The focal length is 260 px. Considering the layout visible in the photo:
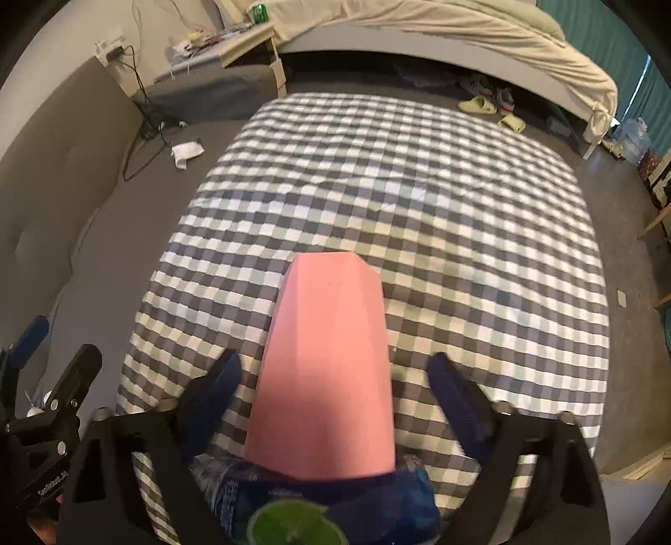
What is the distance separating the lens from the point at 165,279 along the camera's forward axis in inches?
6.76

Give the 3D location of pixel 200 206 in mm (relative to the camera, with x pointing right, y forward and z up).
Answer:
(-116, 196, 65)

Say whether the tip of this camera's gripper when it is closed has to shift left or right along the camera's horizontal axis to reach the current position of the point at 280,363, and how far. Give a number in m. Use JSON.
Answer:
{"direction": "left", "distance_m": 0.022}

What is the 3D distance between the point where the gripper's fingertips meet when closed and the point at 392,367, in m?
0.035

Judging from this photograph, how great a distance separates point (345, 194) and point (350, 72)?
1558 mm

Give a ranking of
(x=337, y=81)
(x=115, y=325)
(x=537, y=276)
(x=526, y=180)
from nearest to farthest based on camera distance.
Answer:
1. (x=537, y=276)
2. (x=526, y=180)
3. (x=115, y=325)
4. (x=337, y=81)

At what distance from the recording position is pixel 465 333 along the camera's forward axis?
5.51 inches

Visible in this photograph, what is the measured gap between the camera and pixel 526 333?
135mm

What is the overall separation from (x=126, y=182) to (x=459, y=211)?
0.862 meters

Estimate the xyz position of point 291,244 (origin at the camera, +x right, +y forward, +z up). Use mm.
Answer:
(-29, 172, 25)

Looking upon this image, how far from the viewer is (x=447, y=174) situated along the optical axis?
0.187 meters

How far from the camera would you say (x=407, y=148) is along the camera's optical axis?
0.660 ft

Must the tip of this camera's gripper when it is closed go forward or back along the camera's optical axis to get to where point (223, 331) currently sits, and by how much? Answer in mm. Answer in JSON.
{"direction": "forward", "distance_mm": 23}

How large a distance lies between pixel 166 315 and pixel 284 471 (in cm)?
14.6

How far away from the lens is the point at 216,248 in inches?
6.96

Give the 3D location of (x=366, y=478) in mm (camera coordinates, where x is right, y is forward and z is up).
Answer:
(11, 72, -71)

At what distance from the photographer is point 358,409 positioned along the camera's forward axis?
0.271 ft

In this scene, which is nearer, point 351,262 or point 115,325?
point 351,262

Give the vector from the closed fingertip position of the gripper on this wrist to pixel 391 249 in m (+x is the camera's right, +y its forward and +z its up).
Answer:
(0.036, 0.035, 0.057)

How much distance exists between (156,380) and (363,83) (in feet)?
5.085

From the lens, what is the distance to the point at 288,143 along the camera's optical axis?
0.215 meters

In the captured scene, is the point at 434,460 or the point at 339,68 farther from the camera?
the point at 339,68

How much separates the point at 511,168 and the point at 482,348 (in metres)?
0.178

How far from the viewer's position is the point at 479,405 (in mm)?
70

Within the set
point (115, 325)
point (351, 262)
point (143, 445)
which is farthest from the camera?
point (115, 325)

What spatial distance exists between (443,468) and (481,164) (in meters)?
0.239

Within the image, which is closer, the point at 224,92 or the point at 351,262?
the point at 351,262
